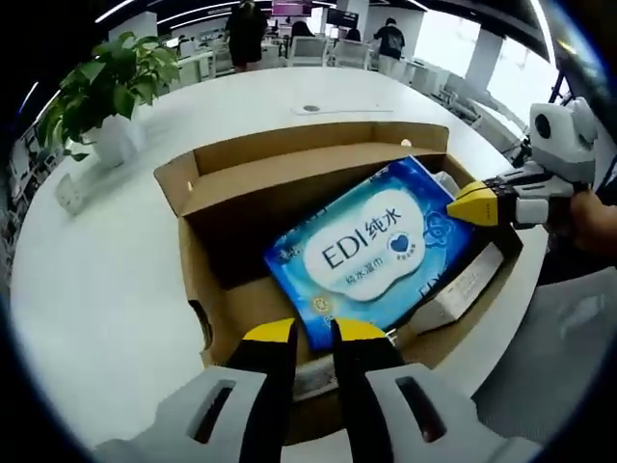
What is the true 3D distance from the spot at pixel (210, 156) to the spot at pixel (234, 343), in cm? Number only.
22.8
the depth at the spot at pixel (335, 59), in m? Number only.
2.262
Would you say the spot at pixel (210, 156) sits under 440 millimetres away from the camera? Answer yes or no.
yes
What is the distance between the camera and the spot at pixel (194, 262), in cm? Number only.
11.1
